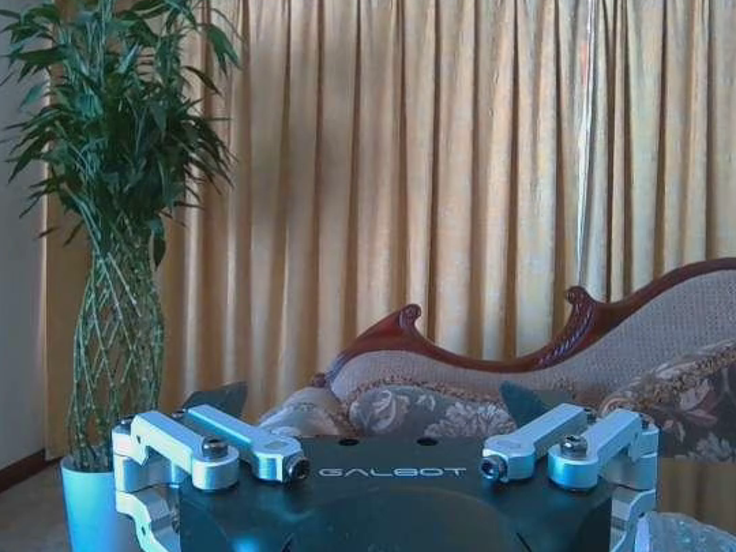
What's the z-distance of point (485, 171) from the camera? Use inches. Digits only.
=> 93.6
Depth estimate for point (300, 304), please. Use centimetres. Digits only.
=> 250.2
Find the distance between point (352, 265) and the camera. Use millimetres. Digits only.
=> 2477
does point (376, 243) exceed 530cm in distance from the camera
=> No.
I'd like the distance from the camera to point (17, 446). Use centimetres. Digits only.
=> 242.4
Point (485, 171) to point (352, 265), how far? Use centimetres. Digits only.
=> 72.7
